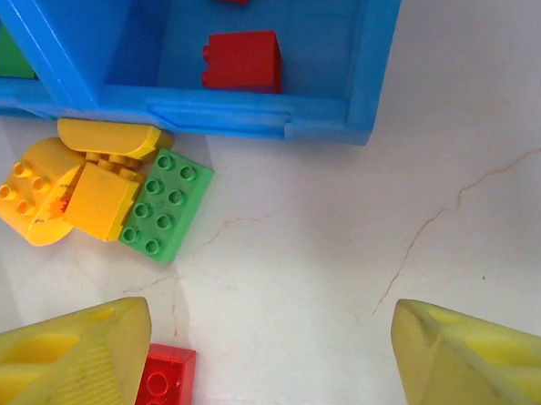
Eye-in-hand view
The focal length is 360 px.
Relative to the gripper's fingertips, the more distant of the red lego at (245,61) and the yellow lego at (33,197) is the yellow lego.
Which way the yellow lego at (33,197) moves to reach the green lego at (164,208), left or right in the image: right.
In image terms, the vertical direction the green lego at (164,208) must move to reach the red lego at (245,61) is up.
